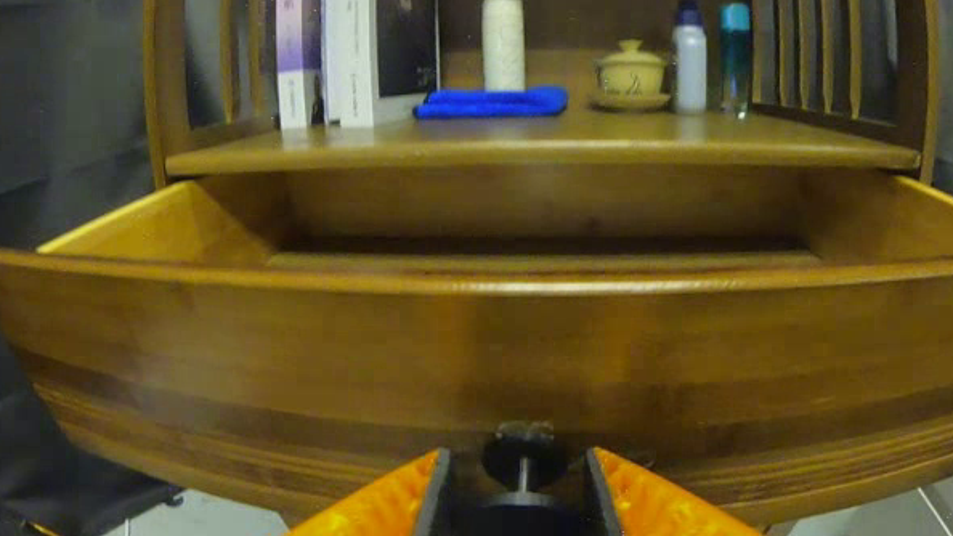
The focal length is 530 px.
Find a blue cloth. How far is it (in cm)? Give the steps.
Position in the image: (456, 105)
Edges: (419, 104), (566, 99)
Size in the image = √((566 - 419)² + (104 - 99)²) = 147 px
True size ≈ 14.6 cm
Distance = focal length · true size / size in the image = 530 · 14.6 / 147 = 52.6 cm
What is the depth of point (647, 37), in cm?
60.5
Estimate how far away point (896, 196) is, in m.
0.286
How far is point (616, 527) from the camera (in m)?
0.093
